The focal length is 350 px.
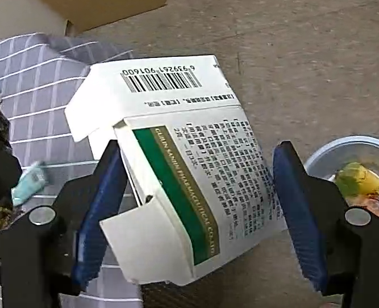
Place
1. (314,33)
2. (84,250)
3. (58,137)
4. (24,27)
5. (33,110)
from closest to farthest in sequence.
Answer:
(84,250), (58,137), (33,110), (314,33), (24,27)

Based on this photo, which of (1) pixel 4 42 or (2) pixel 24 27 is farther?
(2) pixel 24 27

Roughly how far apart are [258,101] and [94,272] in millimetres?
989

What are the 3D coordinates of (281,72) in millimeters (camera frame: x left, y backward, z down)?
(-278, -1010, -239)

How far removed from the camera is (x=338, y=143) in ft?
2.148

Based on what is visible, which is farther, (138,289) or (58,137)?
(58,137)

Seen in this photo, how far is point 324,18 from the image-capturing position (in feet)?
3.205

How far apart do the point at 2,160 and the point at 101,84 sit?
83mm

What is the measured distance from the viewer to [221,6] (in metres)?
1.148

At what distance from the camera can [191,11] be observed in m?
1.198

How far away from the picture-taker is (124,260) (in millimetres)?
95

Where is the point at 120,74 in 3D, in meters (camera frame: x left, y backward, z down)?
(0.022, -0.110, -0.025)

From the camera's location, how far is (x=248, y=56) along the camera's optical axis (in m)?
1.066

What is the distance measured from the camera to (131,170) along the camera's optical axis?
0.324 ft

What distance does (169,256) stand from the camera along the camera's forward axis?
4.05 inches

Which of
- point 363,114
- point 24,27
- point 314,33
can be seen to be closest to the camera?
point 363,114

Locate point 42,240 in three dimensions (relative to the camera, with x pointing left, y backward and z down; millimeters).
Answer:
(34, -76, 22)

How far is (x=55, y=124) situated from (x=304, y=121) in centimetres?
75.3

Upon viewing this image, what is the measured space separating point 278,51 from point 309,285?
2.301ft

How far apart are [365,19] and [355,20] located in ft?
0.109

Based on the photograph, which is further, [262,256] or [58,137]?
[262,256]

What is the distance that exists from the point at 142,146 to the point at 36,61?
38.5 cm

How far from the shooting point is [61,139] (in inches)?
14.32
